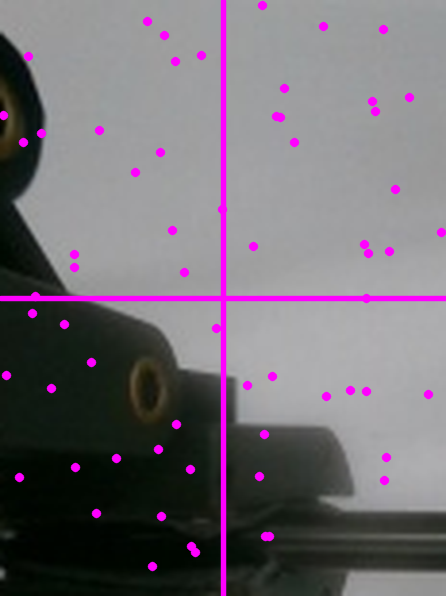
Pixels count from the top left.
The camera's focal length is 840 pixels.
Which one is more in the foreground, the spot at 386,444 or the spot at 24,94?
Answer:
the spot at 24,94
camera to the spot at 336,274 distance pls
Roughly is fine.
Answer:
21 centimeters
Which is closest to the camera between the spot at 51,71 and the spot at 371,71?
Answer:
the spot at 51,71
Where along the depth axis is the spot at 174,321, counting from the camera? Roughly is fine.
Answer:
19 centimeters
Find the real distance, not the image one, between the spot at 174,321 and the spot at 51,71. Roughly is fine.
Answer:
6 centimeters
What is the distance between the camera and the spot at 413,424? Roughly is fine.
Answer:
21 centimeters
